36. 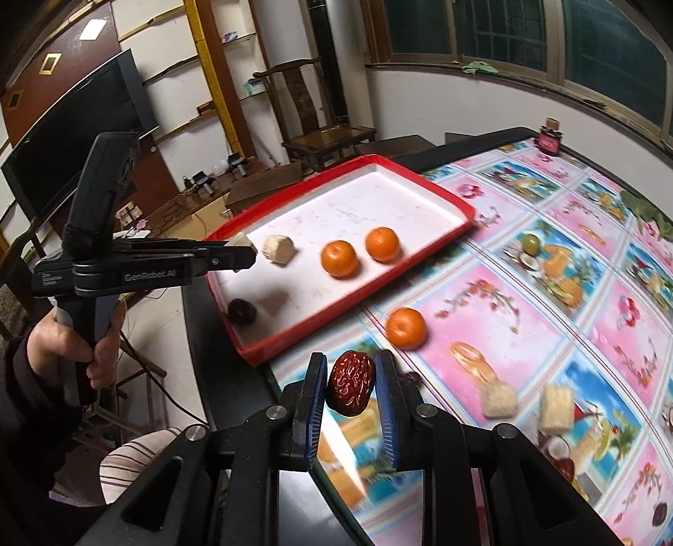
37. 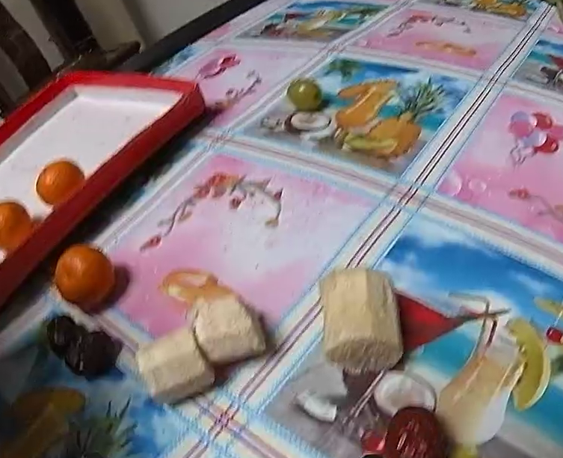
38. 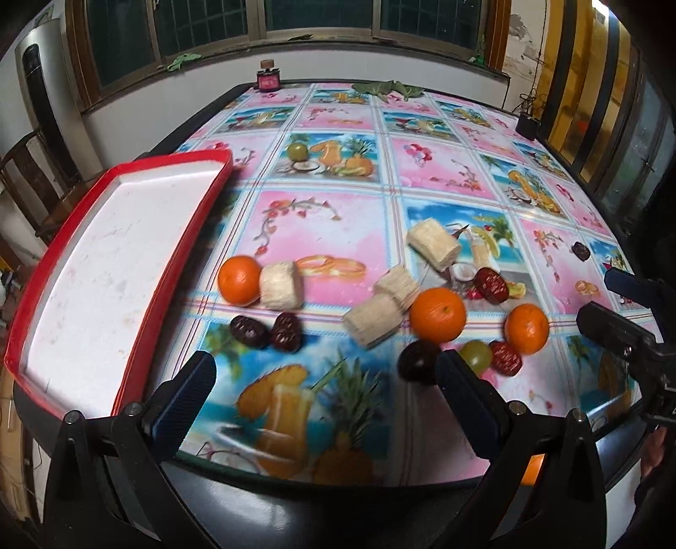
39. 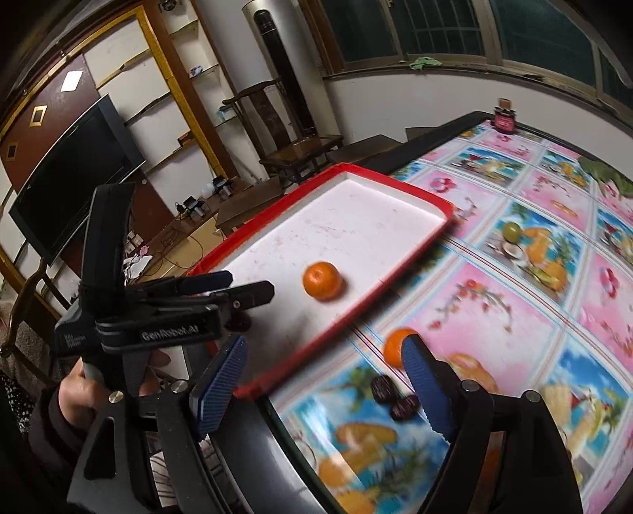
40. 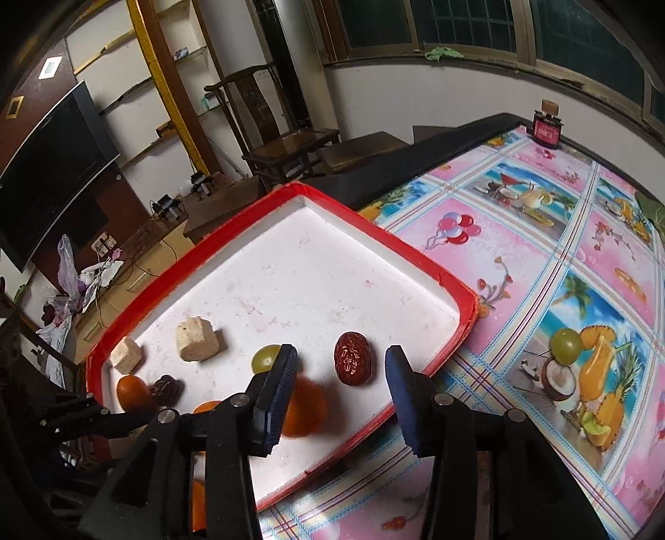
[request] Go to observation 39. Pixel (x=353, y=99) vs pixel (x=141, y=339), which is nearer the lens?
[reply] Pixel (x=141, y=339)
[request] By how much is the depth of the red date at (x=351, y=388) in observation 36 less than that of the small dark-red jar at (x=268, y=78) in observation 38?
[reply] 15 inches
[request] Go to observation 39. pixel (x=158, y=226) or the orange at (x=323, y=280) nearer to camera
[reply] The orange at (x=323, y=280)
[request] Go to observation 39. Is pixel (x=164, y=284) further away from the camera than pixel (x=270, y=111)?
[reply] No
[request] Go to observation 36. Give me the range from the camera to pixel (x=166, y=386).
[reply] About 42 inches
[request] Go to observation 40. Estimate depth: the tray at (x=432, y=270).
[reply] About 6 inches
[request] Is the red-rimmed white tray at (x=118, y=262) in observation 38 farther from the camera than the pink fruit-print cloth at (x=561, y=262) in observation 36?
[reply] No
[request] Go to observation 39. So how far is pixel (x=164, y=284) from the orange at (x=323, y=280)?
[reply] About 6 inches
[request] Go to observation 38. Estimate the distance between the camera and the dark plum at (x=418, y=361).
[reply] About 5 inches
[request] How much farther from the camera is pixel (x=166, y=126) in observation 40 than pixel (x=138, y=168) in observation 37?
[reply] 34 inches
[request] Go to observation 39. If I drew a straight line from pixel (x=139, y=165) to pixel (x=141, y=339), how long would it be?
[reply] About 75 inches
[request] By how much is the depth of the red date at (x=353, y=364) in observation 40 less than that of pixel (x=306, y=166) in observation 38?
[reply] 6 inches
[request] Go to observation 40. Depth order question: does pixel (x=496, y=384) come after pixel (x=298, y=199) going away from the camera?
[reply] No
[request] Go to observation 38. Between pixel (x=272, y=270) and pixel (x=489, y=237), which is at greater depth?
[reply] Pixel (x=489, y=237)
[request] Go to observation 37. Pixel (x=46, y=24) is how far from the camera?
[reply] About 65 inches
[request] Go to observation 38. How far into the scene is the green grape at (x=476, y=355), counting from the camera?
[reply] About 5 inches
